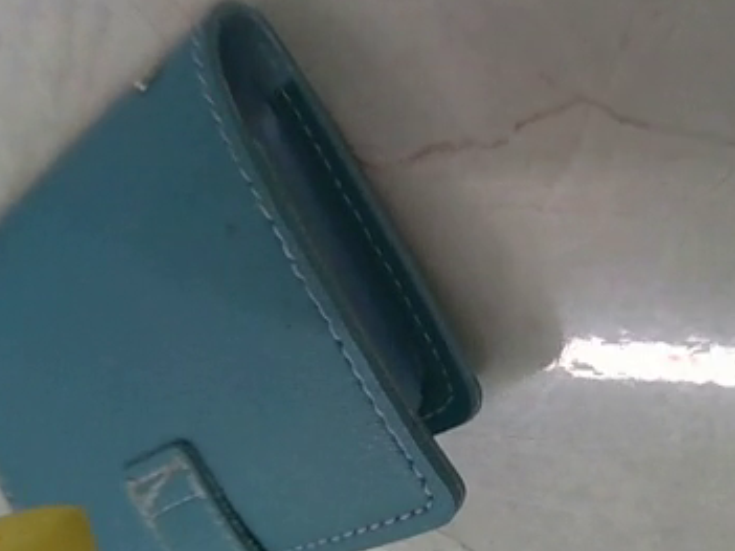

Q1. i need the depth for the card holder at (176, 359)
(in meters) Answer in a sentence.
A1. The camera sees the card holder at (176, 359) at a depth of 0.133 m.

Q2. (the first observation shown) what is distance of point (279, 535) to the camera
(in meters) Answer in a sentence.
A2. From where the picture was taken, point (279, 535) is about 0.132 m away.

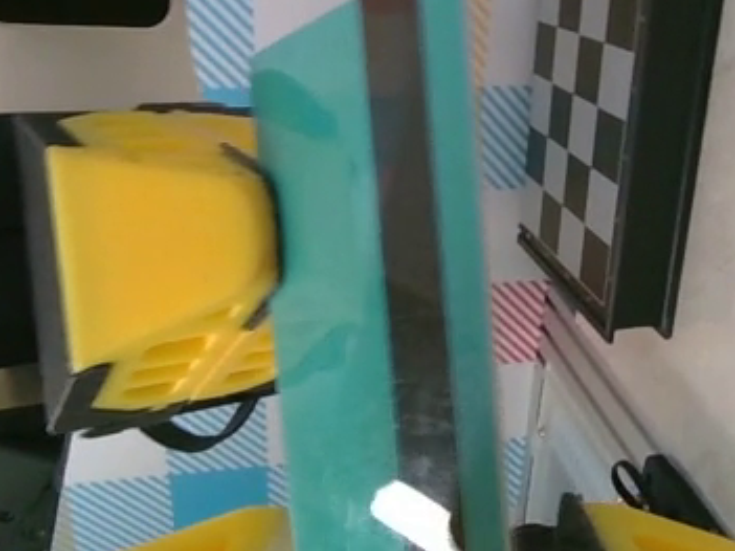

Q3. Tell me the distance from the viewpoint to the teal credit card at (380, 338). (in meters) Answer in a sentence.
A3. The z-distance from the camera to the teal credit card at (380, 338) is 0.096 m.

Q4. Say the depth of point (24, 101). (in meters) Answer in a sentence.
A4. The distance between the lens and point (24, 101) is 0.180 m.

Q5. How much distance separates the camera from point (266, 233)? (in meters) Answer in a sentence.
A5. The estimated depth of point (266, 233) from the camera is 0.116 m.

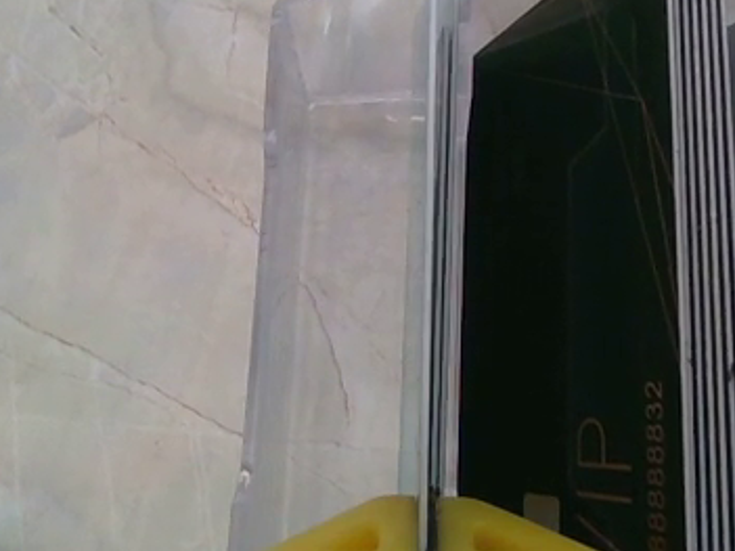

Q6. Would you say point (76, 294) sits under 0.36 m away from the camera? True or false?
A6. True.

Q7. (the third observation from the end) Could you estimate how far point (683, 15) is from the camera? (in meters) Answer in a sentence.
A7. The depth of point (683, 15) is 0.095 m.

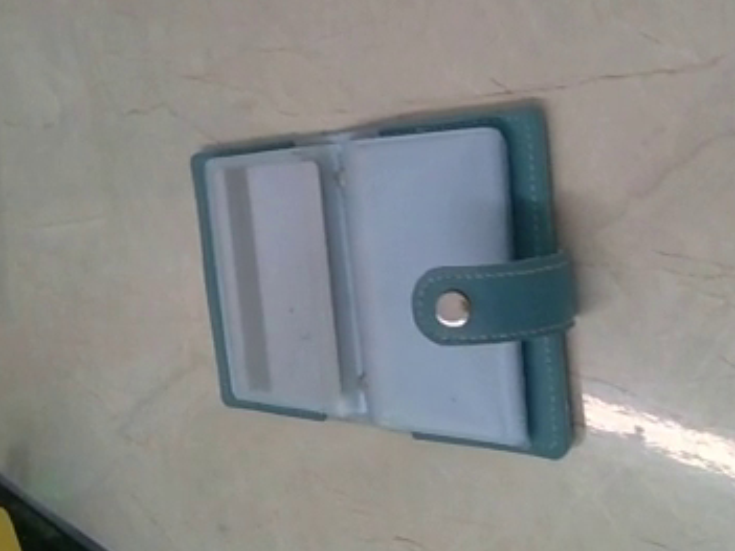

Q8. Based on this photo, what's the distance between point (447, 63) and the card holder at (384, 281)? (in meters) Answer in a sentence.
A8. The vector from point (447, 63) to the card holder at (384, 281) has a length of 0.073 m.

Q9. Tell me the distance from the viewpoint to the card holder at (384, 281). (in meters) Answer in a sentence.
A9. The distance between the lens and the card holder at (384, 281) is 0.271 m.

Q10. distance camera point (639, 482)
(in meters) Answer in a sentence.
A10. The distance from the camera to point (639, 482) is 0.235 m.

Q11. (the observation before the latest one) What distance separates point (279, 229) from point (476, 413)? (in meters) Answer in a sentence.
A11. Point (476, 413) lies at a distance from point (279, 229) of about 0.082 m.

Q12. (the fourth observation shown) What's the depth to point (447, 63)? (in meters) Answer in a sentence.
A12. The distance between the lens and point (447, 63) is 0.252 m.

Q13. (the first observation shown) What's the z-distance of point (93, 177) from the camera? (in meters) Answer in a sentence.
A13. The scene depth at point (93, 177) is 0.134 m.

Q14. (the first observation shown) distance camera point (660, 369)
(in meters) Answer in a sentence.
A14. Point (660, 369) has a depth from the camera of 0.115 m.

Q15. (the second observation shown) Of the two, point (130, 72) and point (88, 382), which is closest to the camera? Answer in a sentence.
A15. Of point (130, 72) and point (88, 382), the lower depth value goes to point (88, 382).

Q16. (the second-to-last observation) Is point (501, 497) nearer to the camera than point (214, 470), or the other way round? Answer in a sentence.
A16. Of point (214, 470) and point (501, 497), the lower depth value goes to point (501, 497).

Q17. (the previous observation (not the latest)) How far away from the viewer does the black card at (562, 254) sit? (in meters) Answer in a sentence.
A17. The distance from the camera to the black card at (562, 254) comes out to 0.098 m.

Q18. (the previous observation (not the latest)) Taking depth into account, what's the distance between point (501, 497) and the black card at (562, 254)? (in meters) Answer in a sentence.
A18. Point (501, 497) and the black card at (562, 254) sit about 0.031 m from each other.

